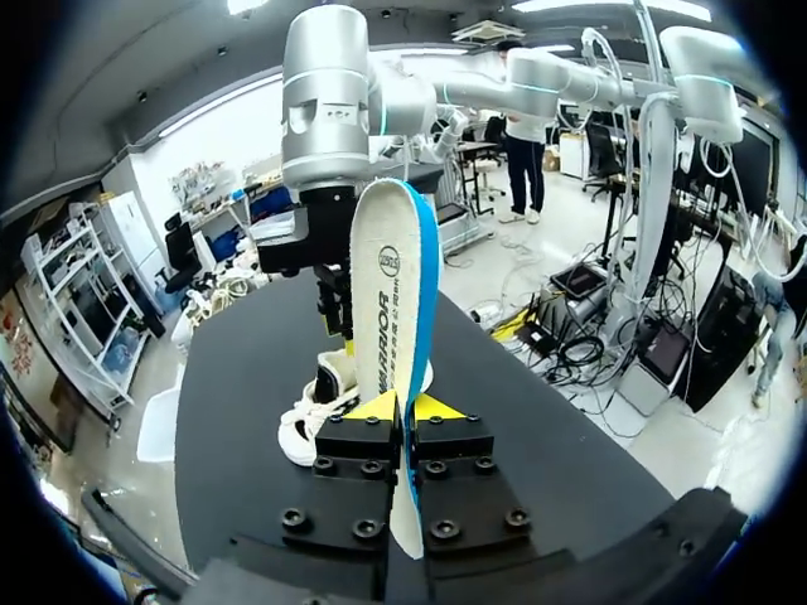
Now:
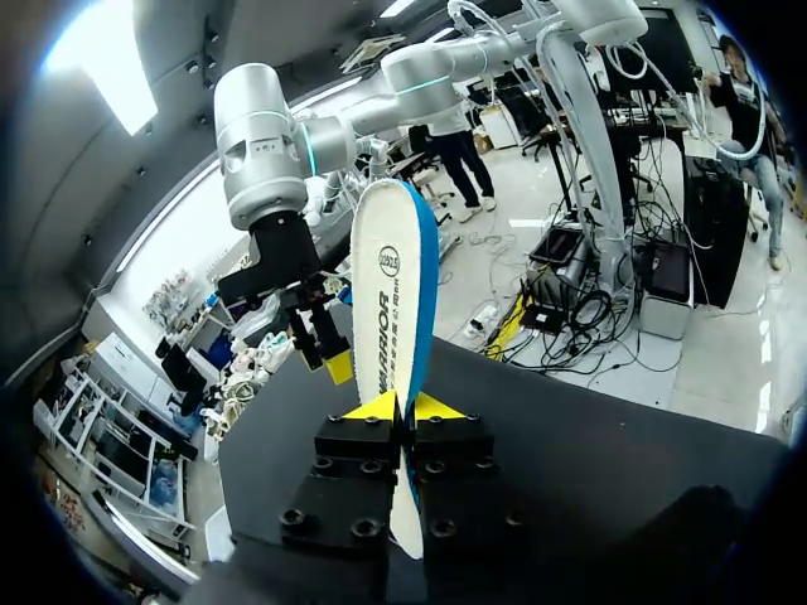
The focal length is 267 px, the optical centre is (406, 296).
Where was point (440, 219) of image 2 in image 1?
[482, 211]
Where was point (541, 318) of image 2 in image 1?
[536, 337]
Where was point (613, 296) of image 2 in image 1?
[606, 349]
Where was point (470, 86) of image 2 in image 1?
[564, 106]
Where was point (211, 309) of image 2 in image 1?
[233, 202]
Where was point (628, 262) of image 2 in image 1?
[633, 326]
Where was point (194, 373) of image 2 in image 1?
[193, 256]
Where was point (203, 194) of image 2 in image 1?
[271, 93]
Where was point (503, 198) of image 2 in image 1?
[547, 218]
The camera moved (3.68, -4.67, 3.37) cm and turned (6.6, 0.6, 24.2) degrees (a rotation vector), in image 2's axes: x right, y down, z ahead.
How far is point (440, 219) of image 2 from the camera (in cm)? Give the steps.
Same point in image 1: (482, 211)
Lens distortion: small
With the camera's turn undone = (482, 211) rotated by (-6.6, -0.6, -24.2) degrees = (443, 221)
Shift in x = 443 - 440 = 3 px, too small to triangulate
Depth ~ 267.2 cm
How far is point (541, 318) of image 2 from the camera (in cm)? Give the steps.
Same point in image 1: (536, 337)
Lens distortion: too large to triangulate
Depth ~ 112.8 cm
